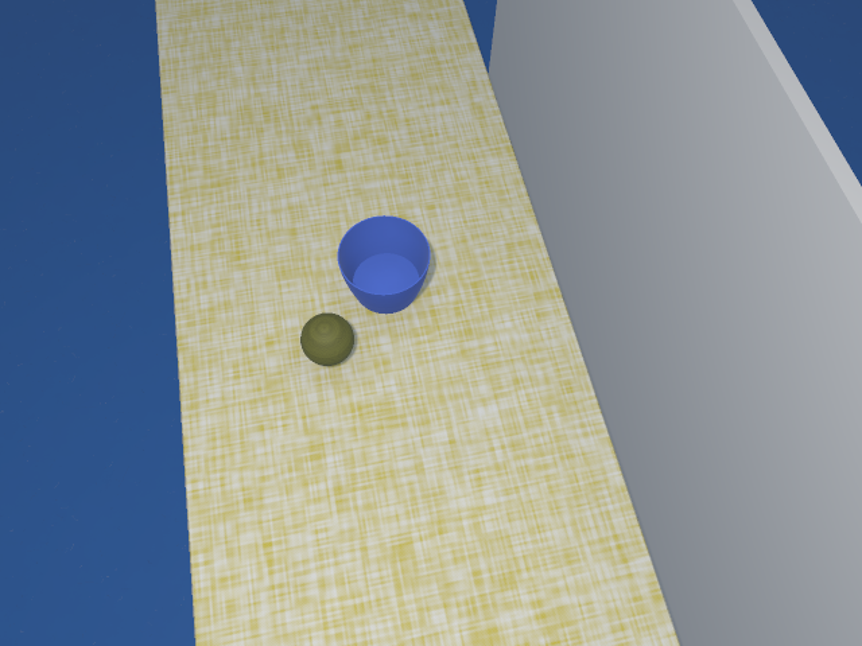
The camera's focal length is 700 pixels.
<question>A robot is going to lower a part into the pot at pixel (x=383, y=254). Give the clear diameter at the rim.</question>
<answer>11.3cm</answer>
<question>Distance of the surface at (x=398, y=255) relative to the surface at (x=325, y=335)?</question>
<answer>18.0cm</answer>
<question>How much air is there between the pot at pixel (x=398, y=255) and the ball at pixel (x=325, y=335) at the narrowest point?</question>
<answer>3.3cm</answer>
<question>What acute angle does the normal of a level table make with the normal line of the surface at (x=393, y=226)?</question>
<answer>83 deg</answer>
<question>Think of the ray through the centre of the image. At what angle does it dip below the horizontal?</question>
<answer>64 deg</answer>
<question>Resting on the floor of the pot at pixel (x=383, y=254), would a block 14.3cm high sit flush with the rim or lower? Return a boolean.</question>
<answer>false</answer>
